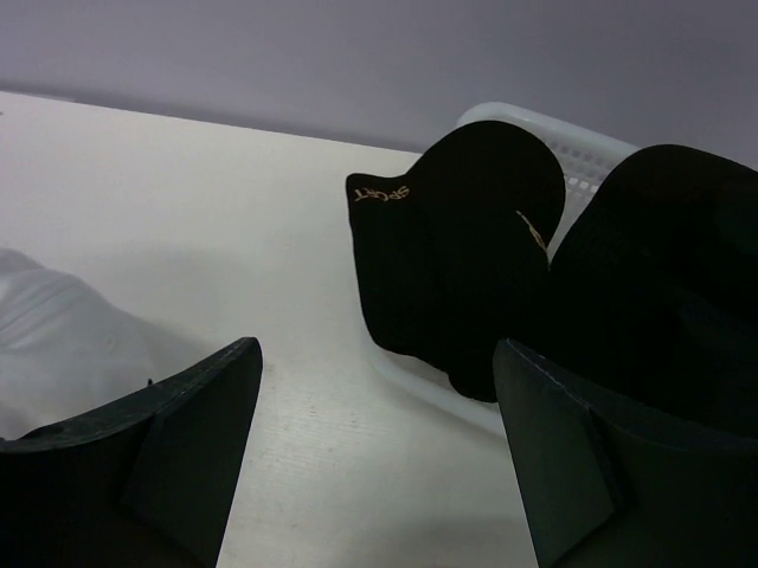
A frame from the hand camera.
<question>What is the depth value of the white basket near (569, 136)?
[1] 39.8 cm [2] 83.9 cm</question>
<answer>1</answer>
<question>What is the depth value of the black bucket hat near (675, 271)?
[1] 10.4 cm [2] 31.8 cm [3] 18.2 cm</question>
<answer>2</answer>
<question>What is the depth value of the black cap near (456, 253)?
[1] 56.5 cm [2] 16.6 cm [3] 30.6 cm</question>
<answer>3</answer>
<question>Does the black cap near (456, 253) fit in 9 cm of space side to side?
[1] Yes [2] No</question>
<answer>2</answer>
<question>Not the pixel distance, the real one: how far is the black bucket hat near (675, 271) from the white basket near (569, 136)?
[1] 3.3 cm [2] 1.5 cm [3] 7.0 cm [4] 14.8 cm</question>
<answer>4</answer>
